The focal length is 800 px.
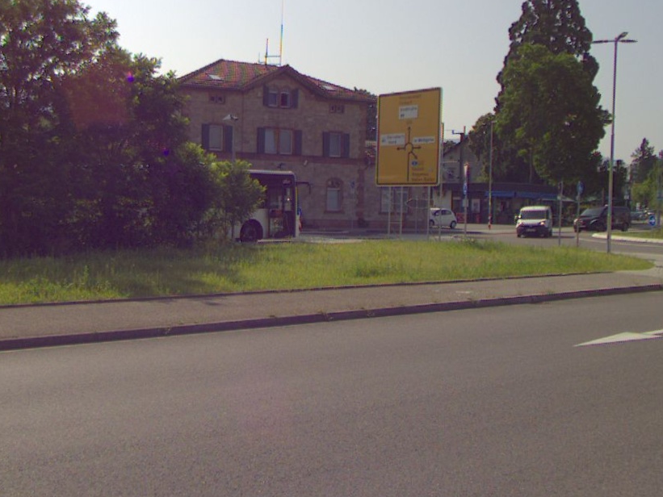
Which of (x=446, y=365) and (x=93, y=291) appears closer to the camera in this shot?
(x=446, y=365)

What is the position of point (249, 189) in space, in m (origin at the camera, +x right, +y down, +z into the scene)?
(-2.85, -1.95, 27.21)

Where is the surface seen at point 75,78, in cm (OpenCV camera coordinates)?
(-636, -406, 1898)

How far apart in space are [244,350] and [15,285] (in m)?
4.58

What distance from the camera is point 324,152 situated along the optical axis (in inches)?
2173

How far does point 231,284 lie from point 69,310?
3.87m

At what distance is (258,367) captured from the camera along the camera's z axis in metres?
8.11

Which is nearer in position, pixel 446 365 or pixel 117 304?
pixel 446 365

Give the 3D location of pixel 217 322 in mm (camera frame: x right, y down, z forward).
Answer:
(-1617, 1004, 11161)

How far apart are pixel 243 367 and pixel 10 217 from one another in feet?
42.9

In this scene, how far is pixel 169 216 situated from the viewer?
25308 millimetres

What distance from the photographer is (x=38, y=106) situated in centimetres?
1993

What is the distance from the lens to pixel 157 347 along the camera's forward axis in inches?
347

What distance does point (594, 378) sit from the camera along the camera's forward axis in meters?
8.19

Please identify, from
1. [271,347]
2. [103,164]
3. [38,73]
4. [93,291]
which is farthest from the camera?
[103,164]

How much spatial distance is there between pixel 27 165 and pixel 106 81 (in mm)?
2947

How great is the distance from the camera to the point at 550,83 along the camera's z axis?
80.8 meters

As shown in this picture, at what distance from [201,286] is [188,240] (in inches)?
433

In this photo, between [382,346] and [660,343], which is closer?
[382,346]

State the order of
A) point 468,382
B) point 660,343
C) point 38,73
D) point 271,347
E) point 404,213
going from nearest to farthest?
point 468,382
point 271,347
point 660,343
point 38,73
point 404,213

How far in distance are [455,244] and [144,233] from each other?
33.4 feet

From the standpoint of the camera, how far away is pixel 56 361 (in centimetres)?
805

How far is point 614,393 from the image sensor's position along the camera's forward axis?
24.6 feet
